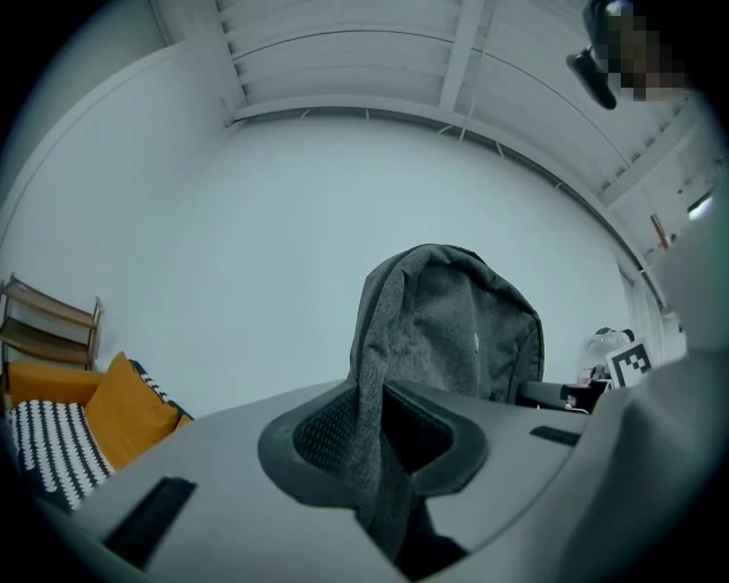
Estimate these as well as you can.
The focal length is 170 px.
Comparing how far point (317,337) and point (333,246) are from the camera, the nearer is point (317,337).
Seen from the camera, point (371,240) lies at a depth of 67 cm.
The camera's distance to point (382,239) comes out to 67 cm.
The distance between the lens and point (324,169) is 82 cm.
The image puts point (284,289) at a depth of 59 cm.
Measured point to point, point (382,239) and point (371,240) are 4 cm apart.
